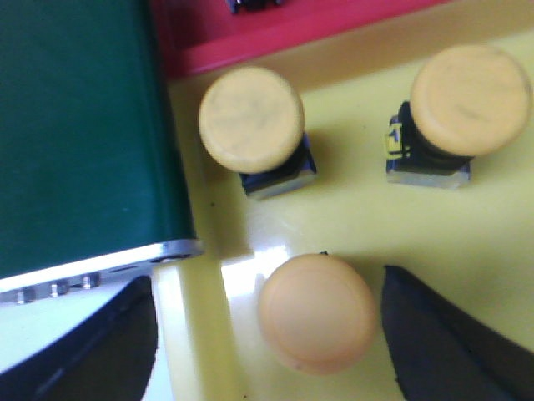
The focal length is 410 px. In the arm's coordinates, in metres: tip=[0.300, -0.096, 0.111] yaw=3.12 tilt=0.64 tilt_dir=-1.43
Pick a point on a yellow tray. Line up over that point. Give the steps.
Yellow tray: at (464, 240)
Where the gripper would land: (281, 304)
Offset right in the image ≈ 0.083 m
Offset up in the image ≈ 0.030 m
Image right, in the arm's axes = (cos(yaw), sin(yaw)) = (cos(3.12), sin(3.12)) = (-1.000, 0.022)
Image up, in the arm's axes = (-sin(yaw), cos(yaw)) = (-0.022, -1.000)
Move = offset right · image right + offset up · image up = 0.083 · (-1.000, 0.022) + 0.030 · (-0.022, -1.000) = (-0.084, -0.028) m
Target = tip + move = (0.300, -0.096) + (-0.084, -0.028) = (0.216, -0.124) m
Distance to move = √((-0.084)² + (-0.028)²) = 0.089 m
Lined up already (within 0.02 m)? 0.089 ≥ 0.02, so no
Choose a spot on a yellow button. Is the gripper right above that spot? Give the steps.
Yellow button: at (251, 117)
Where the gripper would land: (281, 304)
Offset right in the image ≈ -0.008 m
Offset up in the image ≈ 0.064 m
Image right, in the arm's axes = (cos(yaw), sin(yaw)) = (cos(3.12), sin(3.12)) = (-1.000, 0.022)
Image up, in the arm's axes = (-sin(yaw), cos(yaw)) = (-0.022, -1.000)
Move = offset right · image right + offset up · image up = -0.008 · (-1.000, 0.022) + 0.064 · (-0.022, -1.000) = (0.007, -0.064) m
Target = tip + move = (0.300, -0.096) + (0.007, -0.064) = (0.307, -0.160) m
Distance to move = √(0.007² + (-0.064)²) = 0.064 m
Lined up (within 0.02 m)? 0.064 ≥ 0.02, so no
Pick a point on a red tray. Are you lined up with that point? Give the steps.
Red tray: at (288, 24)
Where the gripper would land: (281, 304)
Offset right in the image ≈ 0.003 m
Offset up in the image ≈ 0.134 m
Image right, in the arm's axes = (cos(yaw), sin(yaw)) = (cos(3.12), sin(3.12)) = (-1.000, 0.022)
Image up, in the arm's axes = (-sin(yaw), cos(yaw)) = (-0.022, -1.000)
Move = offset right · image right + offset up · image up = 0.003 · (-1.000, 0.022) + 0.134 · (-0.022, -1.000) = (-0.006, -0.134) m
Target = tip + move = (0.300, -0.096) + (-0.006, -0.134) = (0.294, -0.230) m
Distance to move = √((-0.006)² + (-0.134)²) = 0.134 m
Lined up (within 0.02 m)? 0.134 ≥ 0.02, so no
